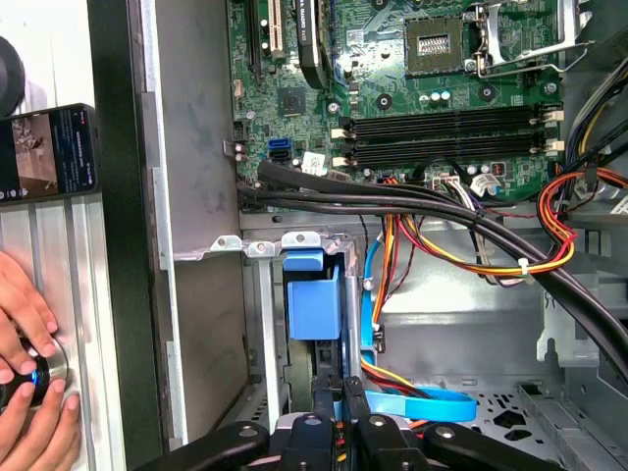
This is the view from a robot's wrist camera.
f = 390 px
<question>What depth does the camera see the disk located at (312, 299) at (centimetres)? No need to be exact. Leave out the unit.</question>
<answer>17</answer>
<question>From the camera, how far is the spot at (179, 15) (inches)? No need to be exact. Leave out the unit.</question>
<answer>9</answer>
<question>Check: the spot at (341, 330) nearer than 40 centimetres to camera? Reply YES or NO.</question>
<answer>YES</answer>
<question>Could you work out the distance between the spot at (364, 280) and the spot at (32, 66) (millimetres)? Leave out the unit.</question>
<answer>366</answer>
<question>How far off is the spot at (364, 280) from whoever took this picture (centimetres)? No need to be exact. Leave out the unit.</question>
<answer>25</answer>
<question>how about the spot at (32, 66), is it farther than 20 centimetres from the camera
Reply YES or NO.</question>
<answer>YES</answer>
